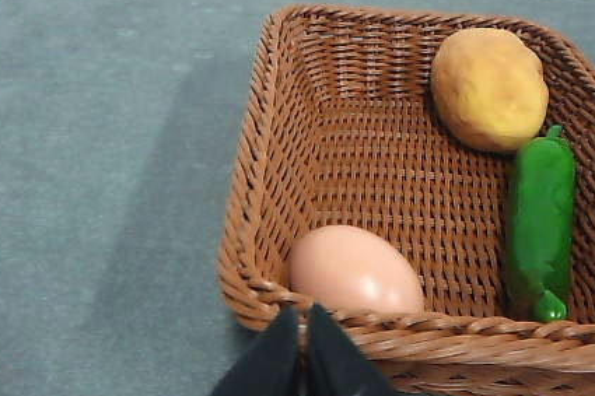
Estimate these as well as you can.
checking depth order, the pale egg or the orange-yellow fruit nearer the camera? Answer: The pale egg.
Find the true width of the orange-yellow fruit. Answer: 67 mm.
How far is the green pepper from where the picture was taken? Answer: 287 mm.
